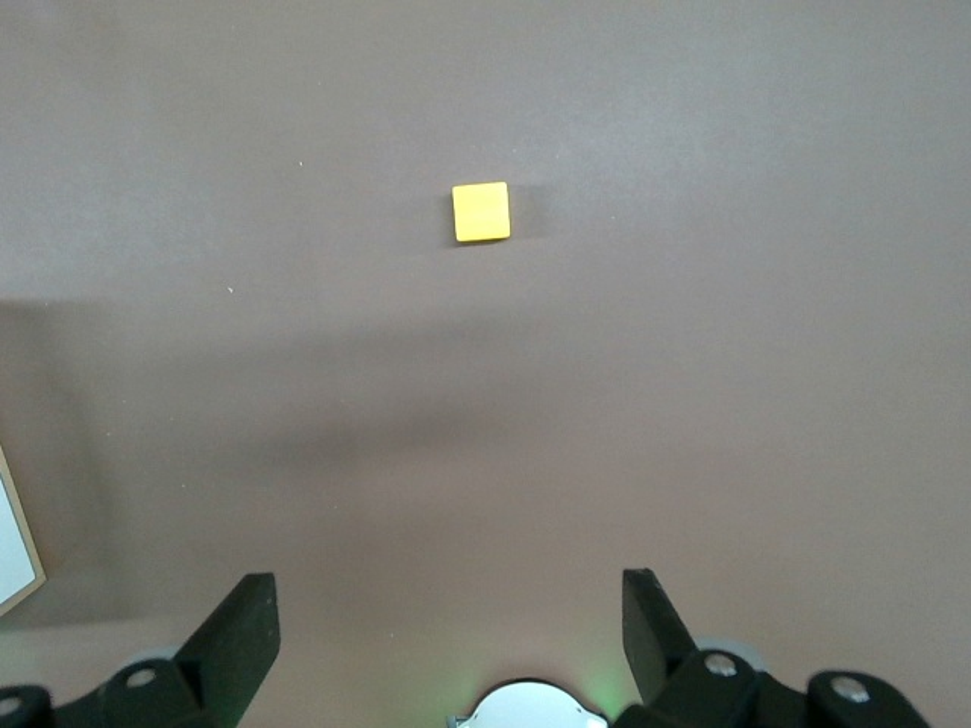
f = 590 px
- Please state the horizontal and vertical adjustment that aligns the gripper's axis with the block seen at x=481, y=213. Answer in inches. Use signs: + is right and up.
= [0.3, 6.2]
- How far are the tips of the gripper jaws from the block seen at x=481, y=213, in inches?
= 17.1
